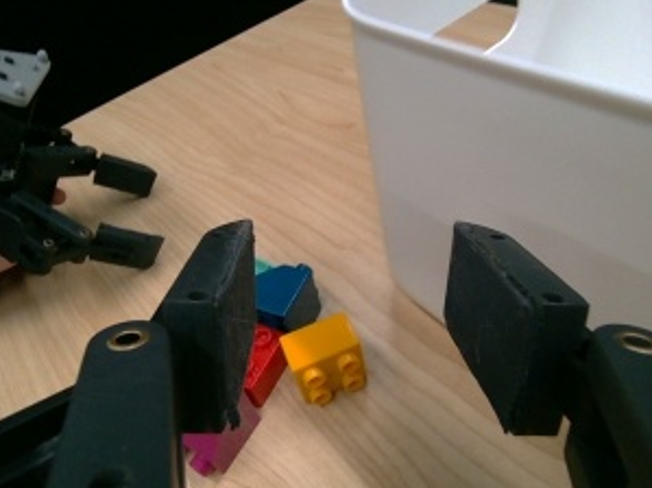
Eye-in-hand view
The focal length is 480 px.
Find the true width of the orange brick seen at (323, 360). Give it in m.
around 0.030 m

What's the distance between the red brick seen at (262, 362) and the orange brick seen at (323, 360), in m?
around 0.033 m

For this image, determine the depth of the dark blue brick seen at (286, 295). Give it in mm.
around 226 mm

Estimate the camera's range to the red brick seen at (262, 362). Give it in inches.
around 8.6 in

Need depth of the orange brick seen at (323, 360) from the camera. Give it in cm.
around 19.9 cm

